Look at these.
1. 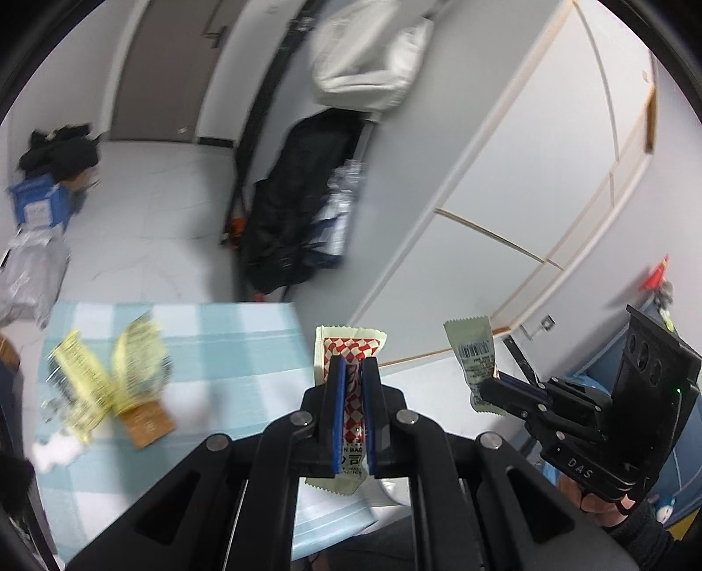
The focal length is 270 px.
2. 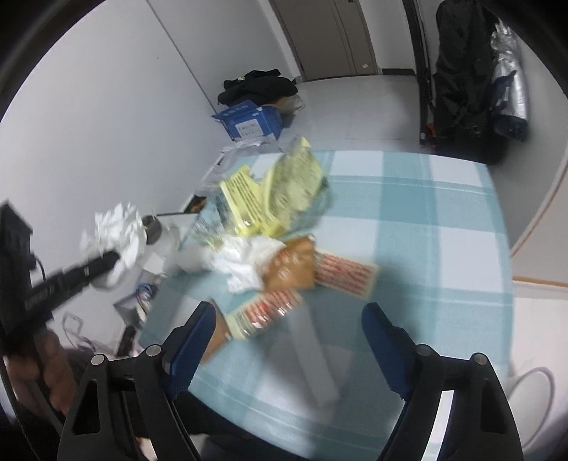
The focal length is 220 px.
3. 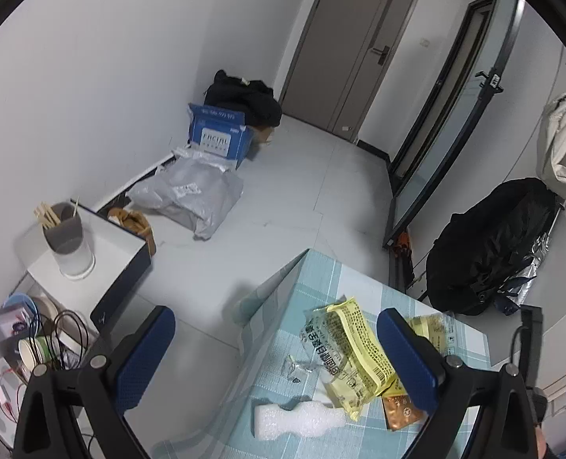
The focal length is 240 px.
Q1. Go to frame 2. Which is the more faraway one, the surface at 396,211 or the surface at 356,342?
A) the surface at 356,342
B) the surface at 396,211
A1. B) the surface at 396,211

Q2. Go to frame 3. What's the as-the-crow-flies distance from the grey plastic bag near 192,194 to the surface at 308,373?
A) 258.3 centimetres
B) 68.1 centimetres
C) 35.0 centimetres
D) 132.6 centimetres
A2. B) 68.1 centimetres

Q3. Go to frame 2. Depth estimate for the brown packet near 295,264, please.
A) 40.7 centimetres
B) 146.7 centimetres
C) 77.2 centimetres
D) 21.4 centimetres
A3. D) 21.4 centimetres

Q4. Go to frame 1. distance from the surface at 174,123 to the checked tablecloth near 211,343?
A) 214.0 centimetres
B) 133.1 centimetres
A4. A) 214.0 centimetres

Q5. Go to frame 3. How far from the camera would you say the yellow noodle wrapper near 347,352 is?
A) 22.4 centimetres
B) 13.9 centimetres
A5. A) 22.4 centimetres

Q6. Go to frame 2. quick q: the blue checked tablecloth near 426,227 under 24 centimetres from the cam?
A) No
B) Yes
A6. B) Yes

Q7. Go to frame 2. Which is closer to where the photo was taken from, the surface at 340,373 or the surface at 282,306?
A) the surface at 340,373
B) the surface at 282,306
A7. A) the surface at 340,373

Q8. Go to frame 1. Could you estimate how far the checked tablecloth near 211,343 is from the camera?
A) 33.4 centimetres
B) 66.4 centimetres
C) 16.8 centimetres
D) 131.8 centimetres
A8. A) 33.4 centimetres

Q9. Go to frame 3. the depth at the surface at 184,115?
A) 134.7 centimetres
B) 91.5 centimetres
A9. B) 91.5 centimetres

